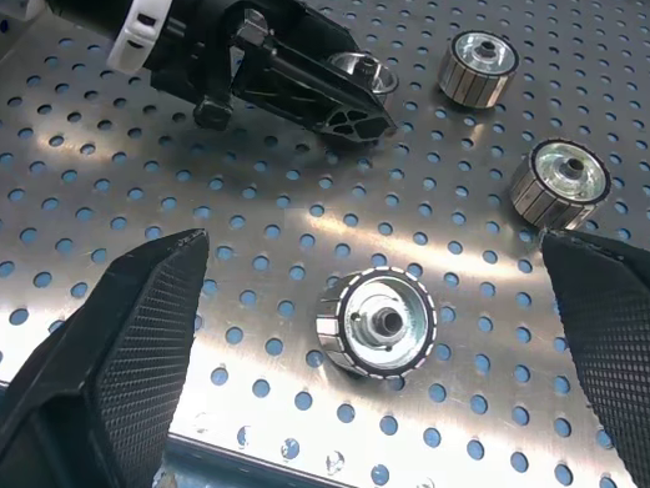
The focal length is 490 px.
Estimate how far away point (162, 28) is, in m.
0.170
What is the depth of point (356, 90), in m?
0.217
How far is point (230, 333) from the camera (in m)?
0.193
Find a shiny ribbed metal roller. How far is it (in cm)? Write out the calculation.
Location: (562, 181)
Edge pixels: (526, 220), (590, 151)
Span in pixels = √((590 - 526)² + (220 - 151)²) = 94 px
True span ≈ 4.4 cm
Distance = focal length × true span / span in pixels = 490 × 4.4 / 94 = 22.9 cm
